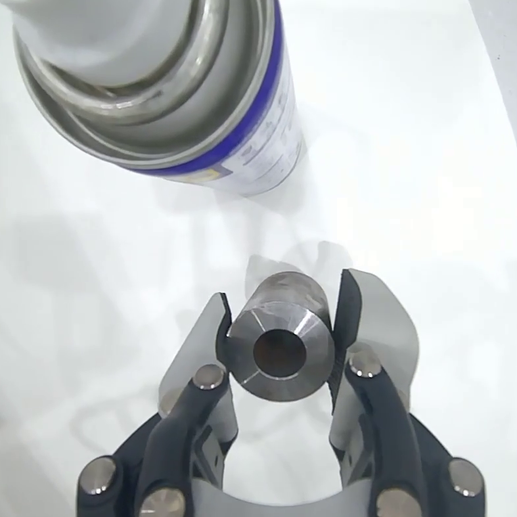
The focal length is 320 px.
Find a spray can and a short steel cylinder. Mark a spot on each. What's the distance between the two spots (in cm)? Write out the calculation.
Spray can: at (161, 66), depth ≈ 4.1 cm
Short steel cylinder: at (281, 355), depth ≈ 10.3 cm
Offset in the image plane ≈ 5.4 cm
Depth offset = 10.3 − 4.1 = 6.2 cm
Distance = √(offset in the image plane² + depth offset²) = √(5.4² + 6.2²) = 8.2 cm
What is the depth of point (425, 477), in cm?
7.1
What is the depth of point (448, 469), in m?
0.070
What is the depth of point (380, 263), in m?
0.145
